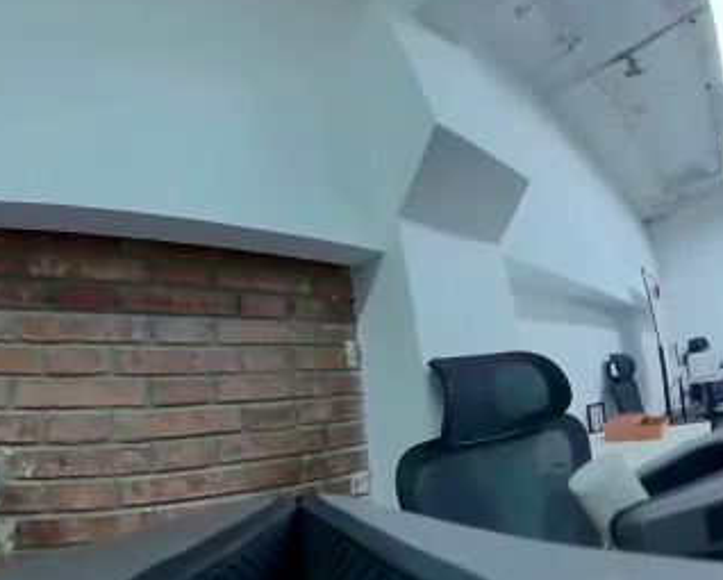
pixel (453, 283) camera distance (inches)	31.3
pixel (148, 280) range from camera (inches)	21.8
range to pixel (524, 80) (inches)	85.0
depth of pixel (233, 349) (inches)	24.4
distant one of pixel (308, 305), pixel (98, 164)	pixel (308, 305)
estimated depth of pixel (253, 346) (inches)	25.5
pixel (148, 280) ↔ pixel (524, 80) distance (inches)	103.4
